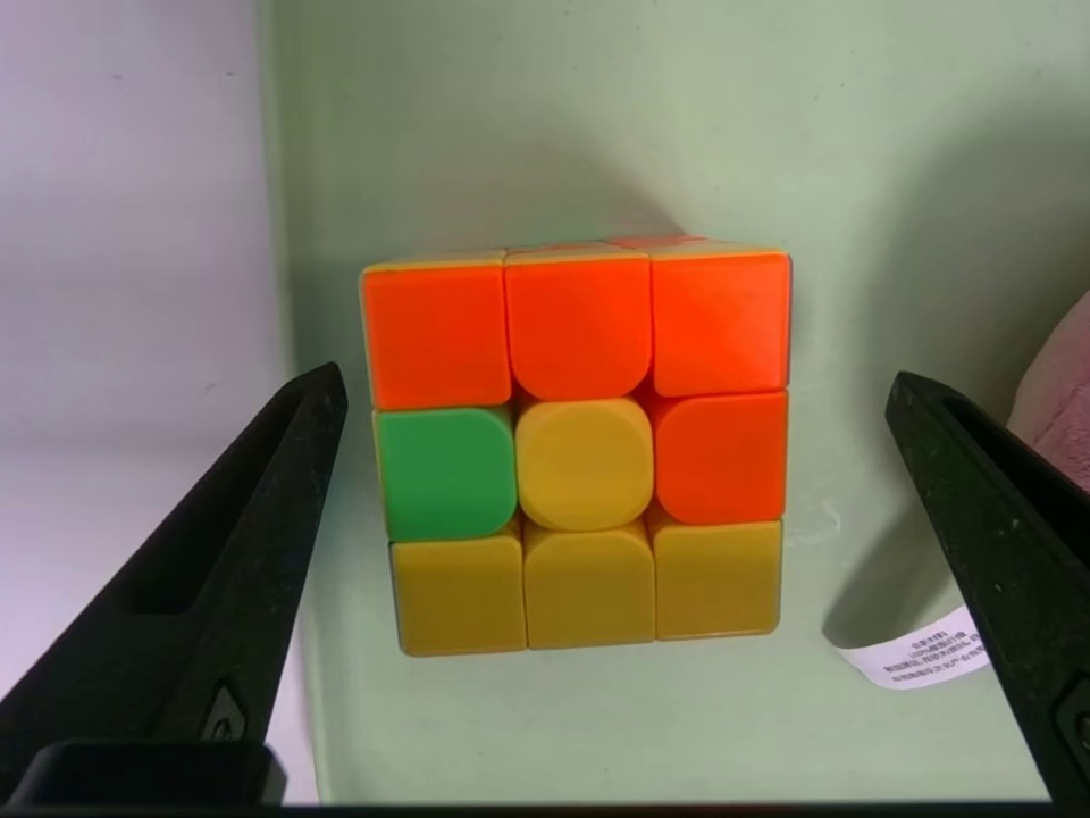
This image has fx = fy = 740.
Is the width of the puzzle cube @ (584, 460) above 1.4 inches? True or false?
False
